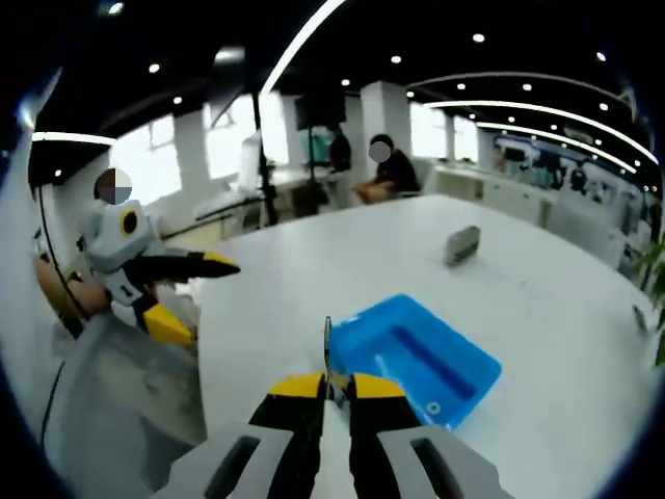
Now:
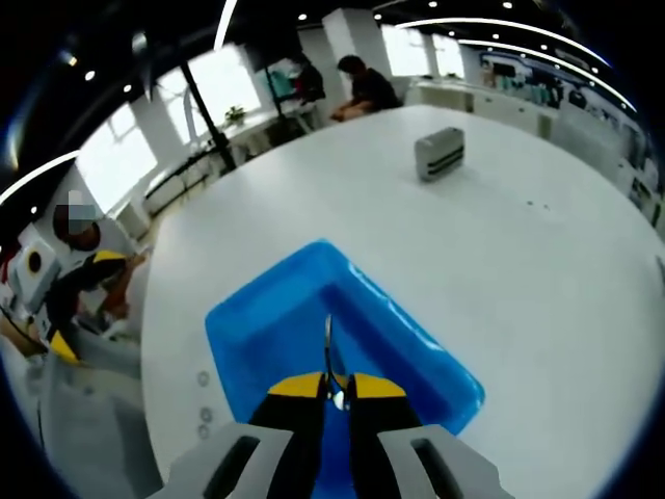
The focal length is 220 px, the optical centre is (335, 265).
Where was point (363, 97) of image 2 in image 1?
[386, 176]
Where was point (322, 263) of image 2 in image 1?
[399, 310]
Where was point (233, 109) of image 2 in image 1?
[265, 160]
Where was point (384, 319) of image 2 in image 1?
[441, 341]
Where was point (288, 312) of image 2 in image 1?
[367, 341]
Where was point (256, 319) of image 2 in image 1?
[349, 342]
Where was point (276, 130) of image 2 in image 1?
[303, 192]
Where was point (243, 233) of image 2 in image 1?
[311, 282]
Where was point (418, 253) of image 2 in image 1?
[448, 312]
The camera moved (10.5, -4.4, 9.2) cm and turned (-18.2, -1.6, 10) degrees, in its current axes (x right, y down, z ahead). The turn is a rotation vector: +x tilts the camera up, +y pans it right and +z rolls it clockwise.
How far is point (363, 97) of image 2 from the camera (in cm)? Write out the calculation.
Match in image 1: (386, 176)
Lens distortion: too large to triangulate
Depth ~ 148.7 cm
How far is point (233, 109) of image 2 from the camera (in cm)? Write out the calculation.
Match in image 1: (265, 160)
Lens distortion: too large to triangulate
Depth ~ 198.3 cm
